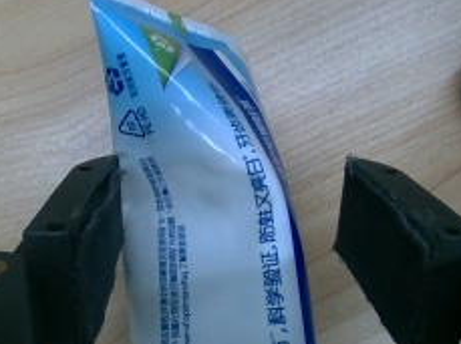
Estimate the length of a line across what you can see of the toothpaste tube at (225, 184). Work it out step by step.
Physical size ≈ 3.4 cm
Endpoints: (124, 198), (282, 177)
Size in the image = √((282 − 124)² + (198 − 177)²) = 159 px
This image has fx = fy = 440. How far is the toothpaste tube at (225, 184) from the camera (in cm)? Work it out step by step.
Depth = focal length × physical size / size in the image = 440 × 3.4 / 159 = 9.4 cm
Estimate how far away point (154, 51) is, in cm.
9.6
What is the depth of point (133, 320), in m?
0.102
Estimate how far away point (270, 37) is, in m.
0.139
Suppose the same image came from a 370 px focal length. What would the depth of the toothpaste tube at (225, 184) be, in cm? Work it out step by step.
Depth = focal length × physical size / size in the image = 370 × 3.4 / 159 = 7.9 cm
